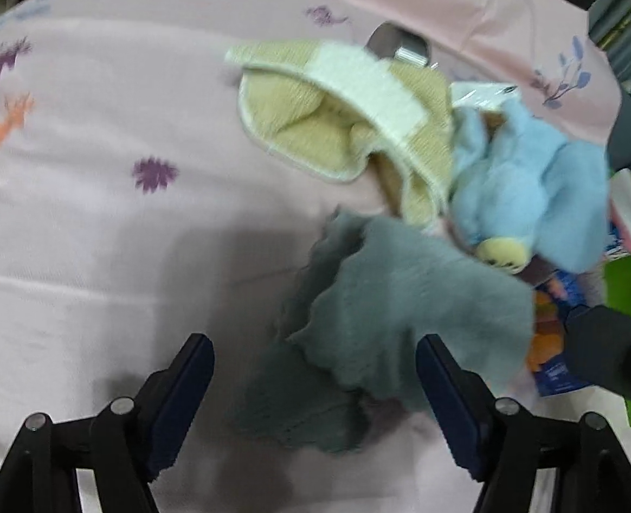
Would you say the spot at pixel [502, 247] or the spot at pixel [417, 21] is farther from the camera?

The spot at pixel [417, 21].

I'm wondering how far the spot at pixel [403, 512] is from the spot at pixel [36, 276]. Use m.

0.192 meters.

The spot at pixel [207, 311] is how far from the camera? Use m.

0.130 meters.

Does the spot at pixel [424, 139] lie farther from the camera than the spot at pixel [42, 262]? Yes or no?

Yes.

